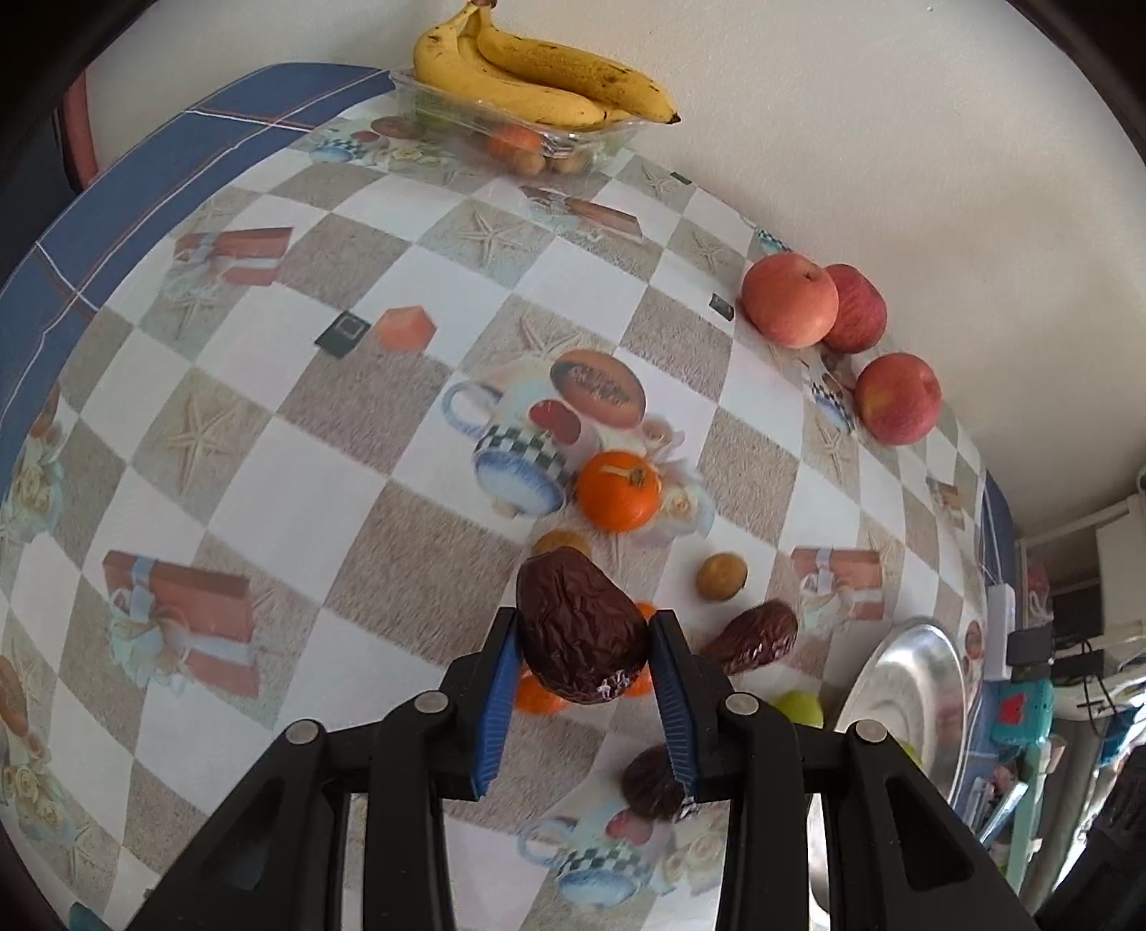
- With the camera held level facing south, which way from centre lies the steel bowl at pixel (909, 687), west or east?
- West
- To swap the green fruit at pixel (797, 706) and the wrinkled brown date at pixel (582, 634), which way should someone at the camera slide the green fruit at pixel (797, 706), left or right?
- Left
- Which way should I push the green fruit at pixel (797, 706) to get it farther from the wrinkled brown date: right or left, from the camera's view?
- Right
- Applying a synthetic depth-of-field filter focused right near the lens, which would lose more detail, the wrinkled brown date or the green fruit at pixel (797, 706)?
- The green fruit
